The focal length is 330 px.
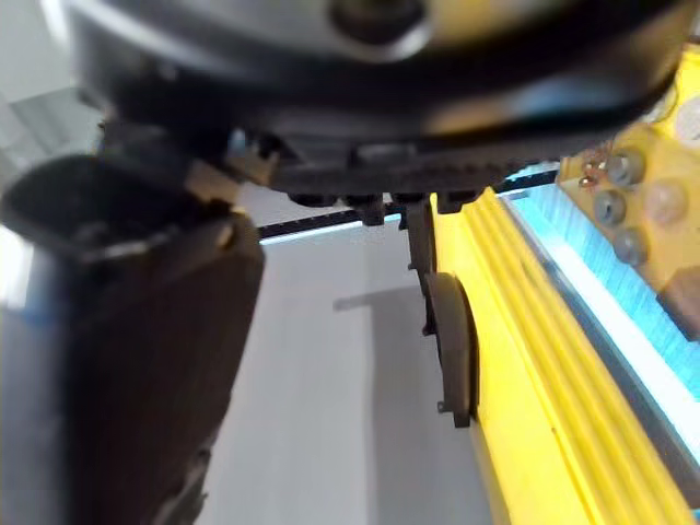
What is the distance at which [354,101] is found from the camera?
0.048 meters

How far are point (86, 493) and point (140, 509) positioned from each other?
1.4cm

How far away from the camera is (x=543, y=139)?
5.5 centimetres

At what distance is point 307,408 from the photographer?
66.5 centimetres

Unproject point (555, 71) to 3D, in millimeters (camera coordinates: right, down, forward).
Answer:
(27, -27, 46)

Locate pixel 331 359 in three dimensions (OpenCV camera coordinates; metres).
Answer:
(-0.055, 0.197, 0.729)

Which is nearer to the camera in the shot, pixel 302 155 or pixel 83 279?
pixel 83 279

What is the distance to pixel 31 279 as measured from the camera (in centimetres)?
3.7

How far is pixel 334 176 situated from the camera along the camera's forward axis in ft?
0.217

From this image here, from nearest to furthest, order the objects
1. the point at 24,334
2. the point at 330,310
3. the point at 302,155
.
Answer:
the point at 24,334 → the point at 302,155 → the point at 330,310

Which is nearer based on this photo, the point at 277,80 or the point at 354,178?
the point at 277,80

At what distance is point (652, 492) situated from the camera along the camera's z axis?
17.4 cm

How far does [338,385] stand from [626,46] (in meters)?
0.702

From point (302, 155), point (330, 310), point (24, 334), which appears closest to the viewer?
point (24, 334)

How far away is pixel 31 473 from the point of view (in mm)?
44

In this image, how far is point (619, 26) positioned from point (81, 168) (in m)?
0.073

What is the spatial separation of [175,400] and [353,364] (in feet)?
2.242

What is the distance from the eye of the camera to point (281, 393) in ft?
2.281

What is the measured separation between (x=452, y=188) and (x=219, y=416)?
0.069 metres

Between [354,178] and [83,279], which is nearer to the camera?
[83,279]

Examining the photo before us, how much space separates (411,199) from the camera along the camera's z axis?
3.95 inches

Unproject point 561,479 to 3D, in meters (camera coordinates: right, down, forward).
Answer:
(0.124, 0.127, 0.200)
